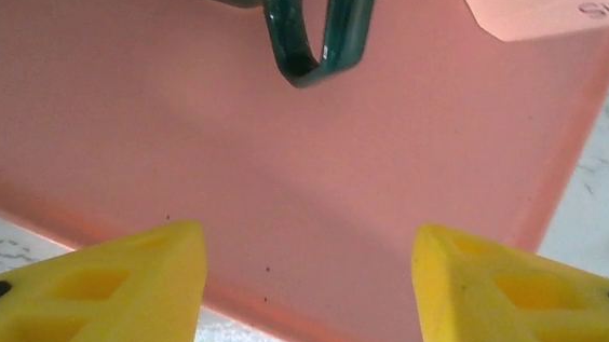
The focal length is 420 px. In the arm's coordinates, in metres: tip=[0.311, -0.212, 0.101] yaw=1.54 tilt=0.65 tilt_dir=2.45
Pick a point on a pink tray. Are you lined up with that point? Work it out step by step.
Pink tray: pixel (129, 103)
Where the gripper would land if lowered straight down: (225, 181)
Error right in the picture ≈ -0.036 m
Error up in the picture ≈ 0.032 m
Picture right, in the arm's axes = (cos(yaw), sin(yaw)) = (cos(1.54), sin(1.54)) = (0.031, 1.000)
Picture up, in the arm's axes = (-sin(yaw), cos(yaw)) = (-1.000, 0.031)
Move = error right × picture right + error up × picture up = -0.036 × (0.031, 1.000) + 0.032 × (-1.000, 0.031) = (-0.033, -0.035) m
Goal = tip + move = (0.311, -0.212) + (-0.033, -0.035) = (0.278, -0.247) m
Length of the move = √((-0.033)² + (-0.035)²) = 0.048 m
Lined up (within 0.02 m)? 0.048 ≥ 0.02, so no
